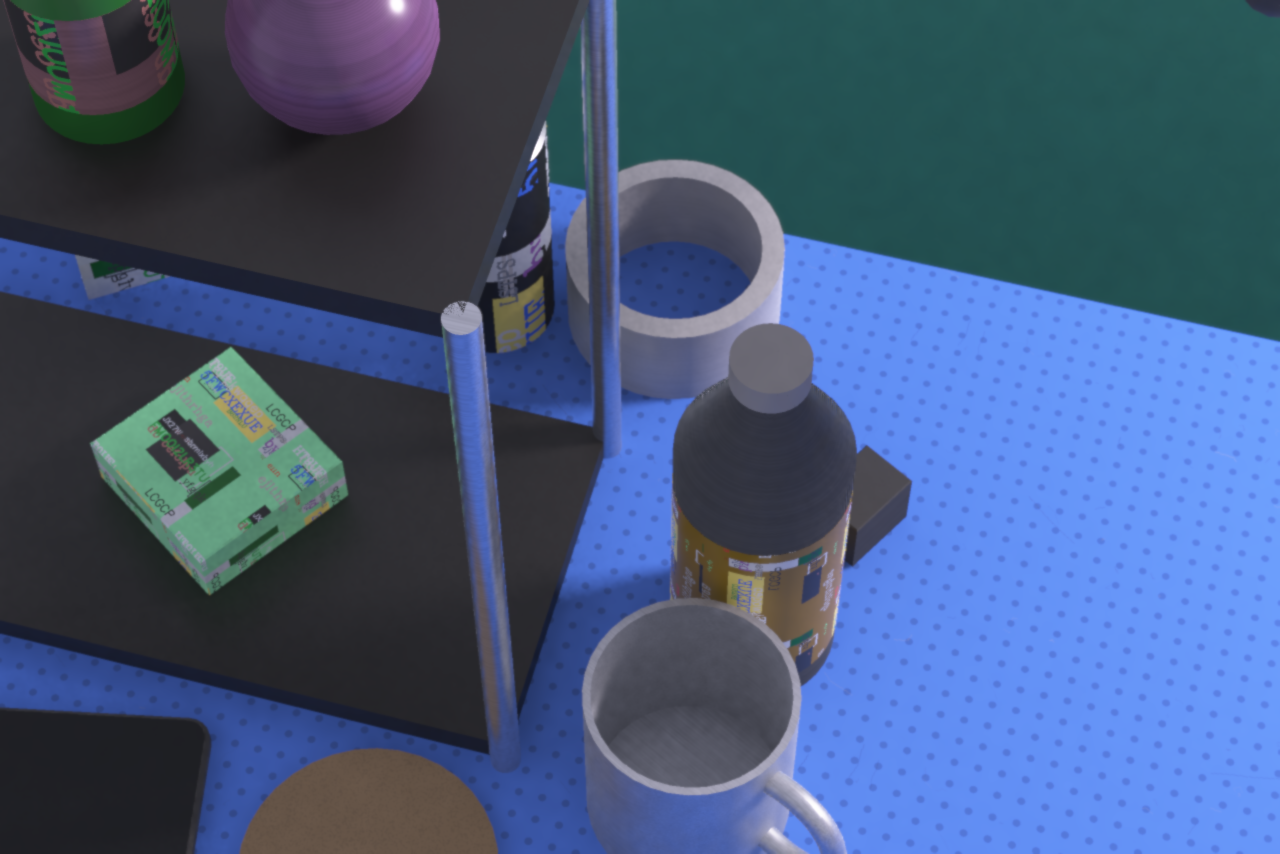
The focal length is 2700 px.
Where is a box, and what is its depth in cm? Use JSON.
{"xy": [220, 470], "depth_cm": 111.6}
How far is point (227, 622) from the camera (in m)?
1.110
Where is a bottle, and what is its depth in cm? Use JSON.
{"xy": [765, 494], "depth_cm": 98.0}
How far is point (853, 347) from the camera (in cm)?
119.9
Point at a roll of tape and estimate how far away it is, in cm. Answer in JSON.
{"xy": [698, 220], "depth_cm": 121.3}
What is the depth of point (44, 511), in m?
1.139
